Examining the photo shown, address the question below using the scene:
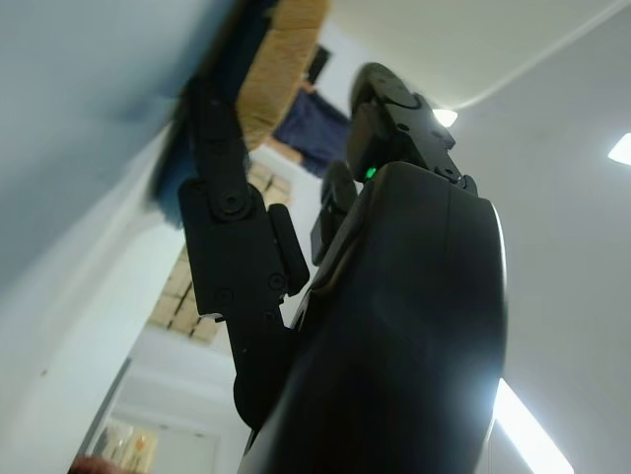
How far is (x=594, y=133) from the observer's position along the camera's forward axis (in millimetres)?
2131

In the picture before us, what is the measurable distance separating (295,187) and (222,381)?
2.512 m

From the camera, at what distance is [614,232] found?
177.8 cm

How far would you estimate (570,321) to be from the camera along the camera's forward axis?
1.844 m

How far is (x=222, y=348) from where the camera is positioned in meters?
3.626

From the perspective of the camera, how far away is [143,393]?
134.24 inches

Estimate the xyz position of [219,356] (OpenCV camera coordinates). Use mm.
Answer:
(-1071, 1503, 3615)

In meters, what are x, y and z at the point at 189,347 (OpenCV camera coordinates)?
(-1.411, 1.363, 3.561)

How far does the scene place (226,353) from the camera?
3.633 metres

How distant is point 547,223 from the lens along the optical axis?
89.02 inches

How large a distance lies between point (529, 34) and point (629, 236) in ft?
7.538

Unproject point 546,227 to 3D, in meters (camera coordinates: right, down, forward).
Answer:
(1.822, -0.043, 2.246)

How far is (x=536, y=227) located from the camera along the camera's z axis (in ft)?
7.645

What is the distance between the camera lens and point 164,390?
11.352ft

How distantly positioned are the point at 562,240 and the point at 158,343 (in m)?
4.031
